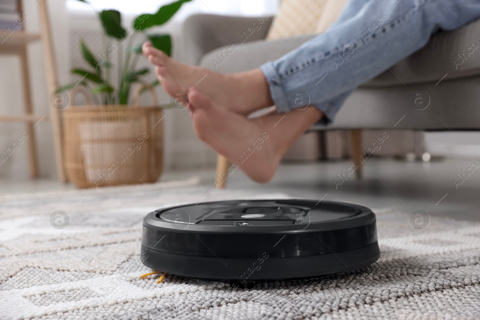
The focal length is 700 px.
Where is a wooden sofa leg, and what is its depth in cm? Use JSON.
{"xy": [356, 149], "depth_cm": 224.4}
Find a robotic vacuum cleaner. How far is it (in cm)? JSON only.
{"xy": [260, 239], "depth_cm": 94.7}
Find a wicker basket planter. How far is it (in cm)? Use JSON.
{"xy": [114, 143], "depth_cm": 225.9}
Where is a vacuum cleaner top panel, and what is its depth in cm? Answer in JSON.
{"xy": [261, 216], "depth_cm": 102.0}
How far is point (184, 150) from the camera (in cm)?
316.2
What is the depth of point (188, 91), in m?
1.287
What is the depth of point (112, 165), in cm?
226.1
